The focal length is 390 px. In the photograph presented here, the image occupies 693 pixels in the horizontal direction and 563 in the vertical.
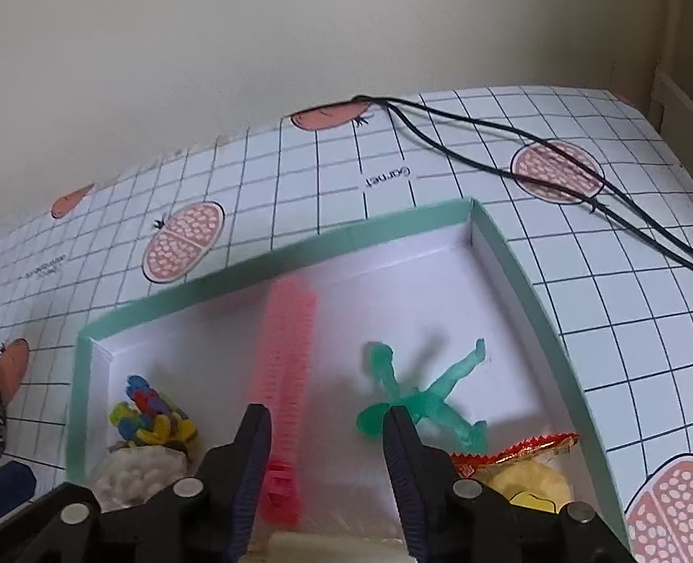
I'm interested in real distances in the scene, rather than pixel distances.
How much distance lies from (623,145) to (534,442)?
0.24 meters

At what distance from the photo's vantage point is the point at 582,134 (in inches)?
9.25

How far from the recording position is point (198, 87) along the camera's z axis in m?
0.32

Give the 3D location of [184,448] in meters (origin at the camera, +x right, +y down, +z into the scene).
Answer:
(-0.071, 0.072, 0.148)

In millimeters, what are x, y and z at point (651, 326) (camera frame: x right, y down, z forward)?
(157, 19, 153)

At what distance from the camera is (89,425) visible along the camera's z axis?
0.17 metres

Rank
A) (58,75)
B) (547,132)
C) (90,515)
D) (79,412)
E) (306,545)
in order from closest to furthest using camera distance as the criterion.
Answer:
(90,515) < (306,545) < (79,412) < (547,132) < (58,75)

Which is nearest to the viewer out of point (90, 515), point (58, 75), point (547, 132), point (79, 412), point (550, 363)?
point (90, 515)

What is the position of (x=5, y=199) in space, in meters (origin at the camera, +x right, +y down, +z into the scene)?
(-0.463, -0.127, 0.371)

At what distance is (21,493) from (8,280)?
31.1cm

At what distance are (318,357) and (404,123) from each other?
175 mm

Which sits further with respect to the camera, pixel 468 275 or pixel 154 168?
pixel 154 168

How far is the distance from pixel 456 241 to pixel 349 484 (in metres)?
0.13

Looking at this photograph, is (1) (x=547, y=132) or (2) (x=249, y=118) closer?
(1) (x=547, y=132)

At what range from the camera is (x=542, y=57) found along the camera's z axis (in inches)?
11.68

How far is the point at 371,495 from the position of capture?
139 mm

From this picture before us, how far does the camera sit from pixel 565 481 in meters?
0.11

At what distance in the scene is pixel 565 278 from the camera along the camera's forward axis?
0.18 meters

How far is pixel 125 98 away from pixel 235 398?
33.1 centimetres

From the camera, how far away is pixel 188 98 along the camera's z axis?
33.0 centimetres

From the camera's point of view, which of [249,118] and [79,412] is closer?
[79,412]

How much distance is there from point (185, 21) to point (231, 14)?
0.143ft

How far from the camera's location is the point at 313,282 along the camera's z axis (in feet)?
0.65
